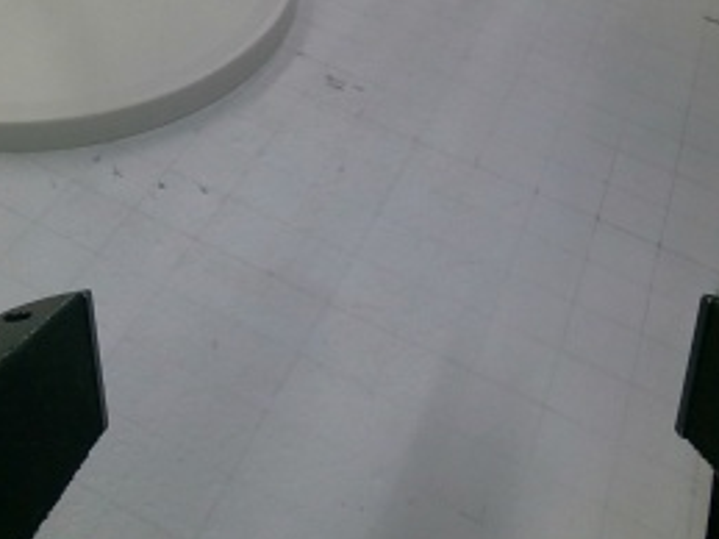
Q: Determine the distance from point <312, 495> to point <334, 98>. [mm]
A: I'd say 149 millimetres.
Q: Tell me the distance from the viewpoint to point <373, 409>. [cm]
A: Approximately 17.1 centimetres.
